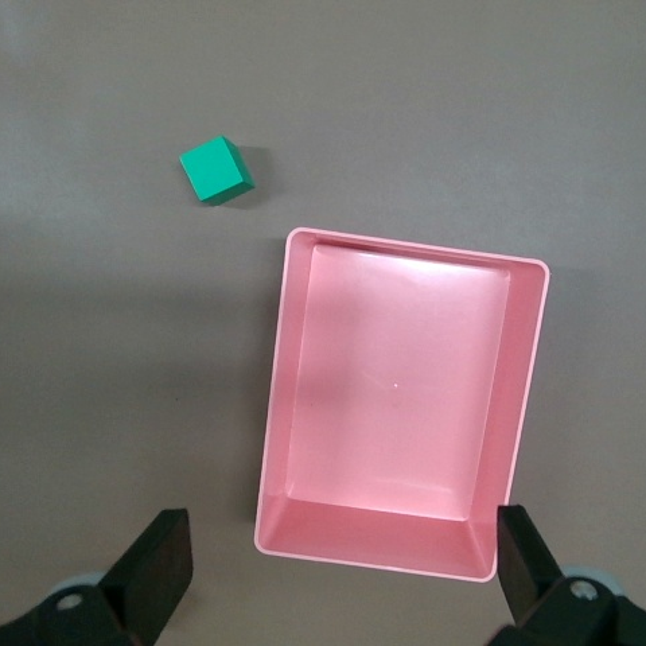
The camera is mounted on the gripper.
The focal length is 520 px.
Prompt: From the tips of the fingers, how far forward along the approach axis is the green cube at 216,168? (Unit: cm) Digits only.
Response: 37.7

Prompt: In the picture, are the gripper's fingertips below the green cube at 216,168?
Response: yes

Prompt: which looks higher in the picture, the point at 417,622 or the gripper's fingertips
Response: the gripper's fingertips

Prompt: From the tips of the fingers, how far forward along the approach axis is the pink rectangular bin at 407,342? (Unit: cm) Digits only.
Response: 42.3

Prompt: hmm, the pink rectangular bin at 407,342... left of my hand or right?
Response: right

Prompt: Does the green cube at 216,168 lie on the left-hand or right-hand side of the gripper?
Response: left

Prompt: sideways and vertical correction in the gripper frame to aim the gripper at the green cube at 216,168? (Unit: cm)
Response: 14.7 left, 17.3 up

